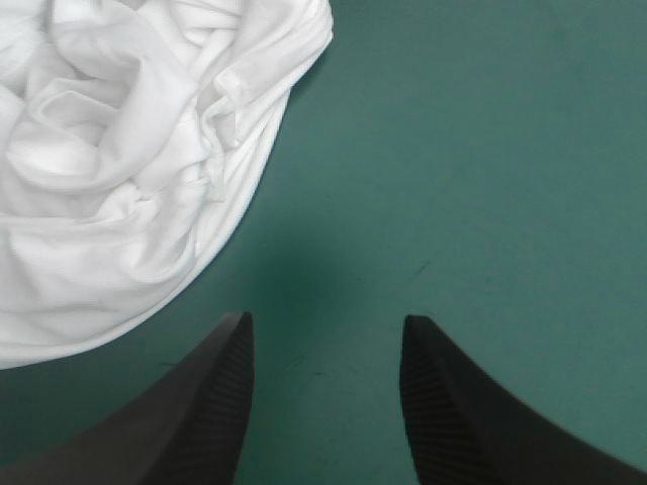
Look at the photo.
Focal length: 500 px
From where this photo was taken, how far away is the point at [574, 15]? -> Approximately 29.7cm.
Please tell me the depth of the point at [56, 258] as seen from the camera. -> Looks like 22.2cm.
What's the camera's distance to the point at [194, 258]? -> Roughly 25.0cm.
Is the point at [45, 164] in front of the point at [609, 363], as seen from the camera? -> yes
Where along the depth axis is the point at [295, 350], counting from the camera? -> It's roughly 27.5cm from the lens.
